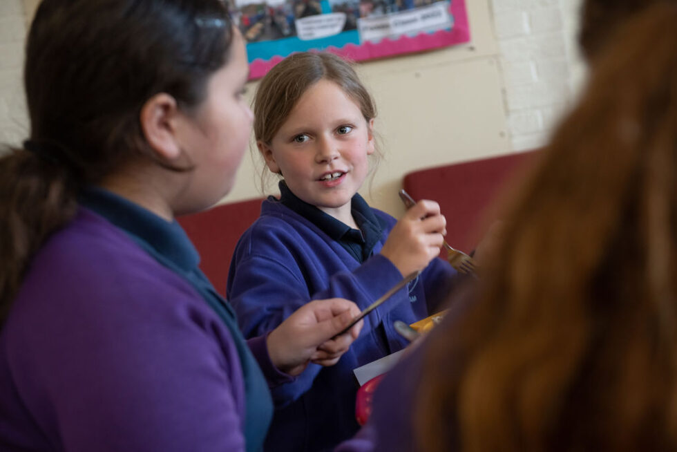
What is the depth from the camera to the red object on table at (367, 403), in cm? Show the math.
Edge pixels: (380, 374), (360, 426)
Real span across the view ≈ 5.6 cm
Span in the image = sqrt((380 - 360)^2 + (426 - 374)^2) = 56 px
Focal length ≈ 620 px
Depth = focal length * real span / span in the image = 620 * 5.6 / 56 = 62.0 cm
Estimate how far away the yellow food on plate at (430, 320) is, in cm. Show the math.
Edge pixels: (410, 326), (446, 310)
Real span across the view ≈ 5.1 cm
Span in the image = sqrt((446 - 410)^2 + (326 - 310)^2) = 39 px
Depth = focal length * real span / span in the image = 620 * 5.1 / 39 = 81.1 cm
